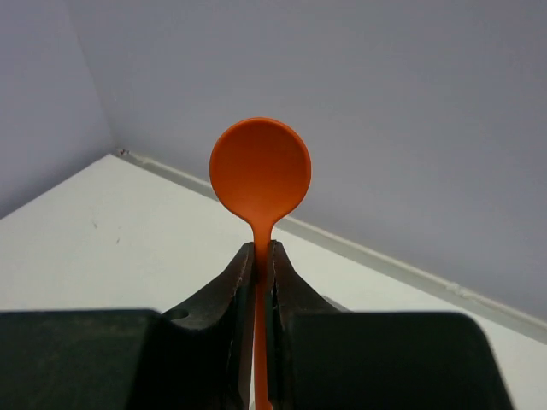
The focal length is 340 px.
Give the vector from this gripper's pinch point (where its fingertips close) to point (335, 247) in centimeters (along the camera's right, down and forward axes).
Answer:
(8.9, 3.6, 32.3)

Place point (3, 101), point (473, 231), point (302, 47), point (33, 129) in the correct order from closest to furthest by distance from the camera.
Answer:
1. point (302, 47)
2. point (473, 231)
3. point (3, 101)
4. point (33, 129)

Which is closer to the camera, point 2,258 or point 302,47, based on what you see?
point 302,47

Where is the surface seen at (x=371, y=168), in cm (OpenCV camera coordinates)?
(11.2, -4.5, 39.5)

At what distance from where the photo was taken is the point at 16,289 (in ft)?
1.325

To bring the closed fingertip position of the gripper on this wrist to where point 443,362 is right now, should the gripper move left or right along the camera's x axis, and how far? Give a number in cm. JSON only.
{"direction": "right", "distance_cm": 2.1}

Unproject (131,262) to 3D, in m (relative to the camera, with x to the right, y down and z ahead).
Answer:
(-0.187, 0.072, 0.437)

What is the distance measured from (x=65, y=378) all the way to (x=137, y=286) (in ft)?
1.362

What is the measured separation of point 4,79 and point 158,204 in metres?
0.267

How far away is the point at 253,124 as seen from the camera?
0.445 ft

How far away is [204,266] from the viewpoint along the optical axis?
43.4 centimetres

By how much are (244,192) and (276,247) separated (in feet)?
0.087

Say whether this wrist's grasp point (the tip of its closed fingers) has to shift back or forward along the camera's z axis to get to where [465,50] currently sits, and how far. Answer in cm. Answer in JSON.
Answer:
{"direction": "forward", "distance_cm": 12.4}

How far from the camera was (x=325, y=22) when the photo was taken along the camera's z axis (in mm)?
318

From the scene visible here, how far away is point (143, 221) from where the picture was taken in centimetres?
49.2

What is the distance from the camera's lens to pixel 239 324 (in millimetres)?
71

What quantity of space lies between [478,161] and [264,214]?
0.902 feet

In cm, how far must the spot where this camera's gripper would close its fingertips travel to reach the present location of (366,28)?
25.2

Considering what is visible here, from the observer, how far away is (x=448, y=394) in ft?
0.096

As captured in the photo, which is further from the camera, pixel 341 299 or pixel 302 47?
pixel 341 299

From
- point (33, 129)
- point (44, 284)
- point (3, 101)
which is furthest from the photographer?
point (33, 129)

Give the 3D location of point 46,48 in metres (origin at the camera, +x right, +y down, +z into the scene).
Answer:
(-0.337, -0.235, 0.492)

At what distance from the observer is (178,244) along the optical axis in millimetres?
460

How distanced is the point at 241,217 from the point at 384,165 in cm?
28.3

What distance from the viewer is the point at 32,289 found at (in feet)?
1.322

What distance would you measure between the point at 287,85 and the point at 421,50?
0.147 metres

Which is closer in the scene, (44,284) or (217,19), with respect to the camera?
(217,19)
